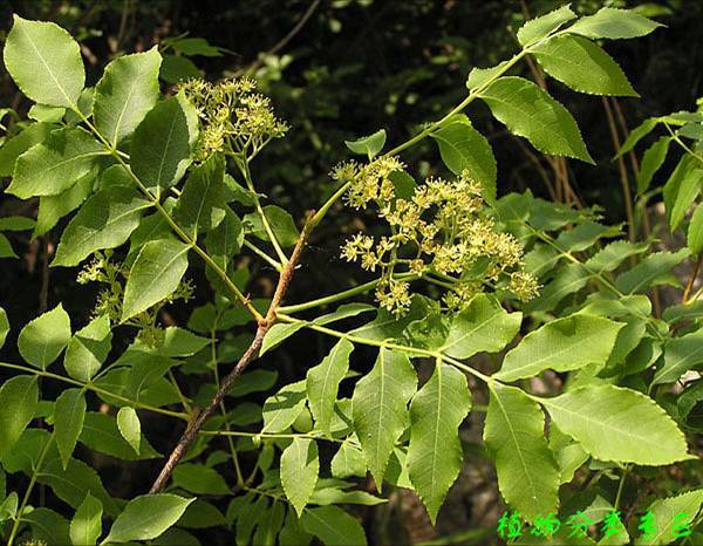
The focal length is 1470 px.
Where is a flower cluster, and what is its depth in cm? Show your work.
Position in the image: (432, 239)
Opposite edges: (332, 173), (536, 293)
Size in pixels = √((536 - 332)² + (293 - 173)²) = 237 px
Actual size ≈ 10.8 cm
Depth = focal length · actual size / size in pixels = 1470 · 10.8 / 237 = 67.0 cm
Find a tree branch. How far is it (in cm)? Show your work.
Position in the image: (238, 367)
Opposite edges: (158, 491), (311, 212)
Size in pixels = √((311 - 158)² + (491 - 212)²) = 318 px
Actual size ≈ 15.0 cm
Depth = focal length · actual size / size in pixels = 1470 · 15.0 / 318 = 69.3 cm
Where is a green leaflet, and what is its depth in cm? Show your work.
Position in the image: (437, 435)
Opposite edges: (432, 524), (446, 364)
Size in pixels = √((446 - 432)² + (524 - 364)²) = 161 px
Actual size ≈ 6.8 cm
Depth = focal length · actual size / size in pixels = 1470 · 6.8 / 161 = 62.1 cm
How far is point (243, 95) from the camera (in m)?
0.741
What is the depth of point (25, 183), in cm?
66.5
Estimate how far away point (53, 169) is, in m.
0.669
